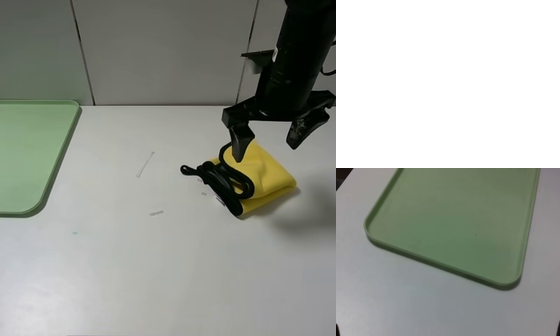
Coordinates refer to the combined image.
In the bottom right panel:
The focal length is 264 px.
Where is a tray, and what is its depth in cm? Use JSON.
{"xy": [462, 220], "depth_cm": 45.9}
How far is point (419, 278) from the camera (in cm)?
39.4
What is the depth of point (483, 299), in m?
0.390
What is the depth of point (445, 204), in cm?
47.3
